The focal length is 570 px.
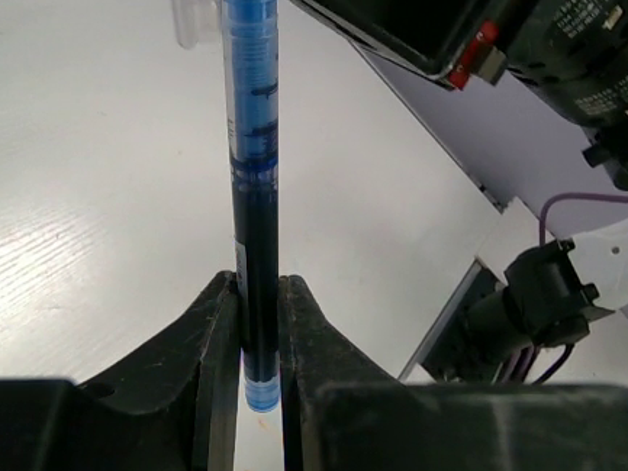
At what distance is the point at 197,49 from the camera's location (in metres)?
0.592

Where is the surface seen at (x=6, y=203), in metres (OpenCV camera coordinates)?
(-0.217, -0.022, 0.387)

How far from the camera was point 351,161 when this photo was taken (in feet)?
2.140

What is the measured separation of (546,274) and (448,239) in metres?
0.174

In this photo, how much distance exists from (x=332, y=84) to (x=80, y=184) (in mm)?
376

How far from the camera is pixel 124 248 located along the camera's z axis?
0.426 metres

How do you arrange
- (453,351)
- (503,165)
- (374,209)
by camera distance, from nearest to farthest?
(453,351)
(374,209)
(503,165)

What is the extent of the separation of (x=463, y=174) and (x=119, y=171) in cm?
49.5

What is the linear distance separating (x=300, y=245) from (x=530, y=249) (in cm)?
21.4

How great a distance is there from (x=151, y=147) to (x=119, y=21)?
0.502ft

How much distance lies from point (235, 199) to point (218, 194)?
40.6cm

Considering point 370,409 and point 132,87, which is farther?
point 132,87

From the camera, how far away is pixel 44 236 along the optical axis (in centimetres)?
39.2

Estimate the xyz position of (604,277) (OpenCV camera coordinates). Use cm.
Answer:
(24.6, 3.6, 49.5)

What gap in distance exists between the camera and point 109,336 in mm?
386

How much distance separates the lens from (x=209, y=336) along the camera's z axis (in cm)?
9.8

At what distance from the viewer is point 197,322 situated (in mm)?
105

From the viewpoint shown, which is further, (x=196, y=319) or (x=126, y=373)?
(x=196, y=319)

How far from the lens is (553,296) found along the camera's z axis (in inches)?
20.32

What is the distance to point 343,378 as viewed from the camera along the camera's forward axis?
3.18 inches

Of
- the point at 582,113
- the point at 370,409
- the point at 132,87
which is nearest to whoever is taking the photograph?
the point at 370,409

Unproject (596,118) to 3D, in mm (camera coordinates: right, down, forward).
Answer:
(115, -48, 235)

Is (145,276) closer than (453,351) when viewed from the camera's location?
Yes
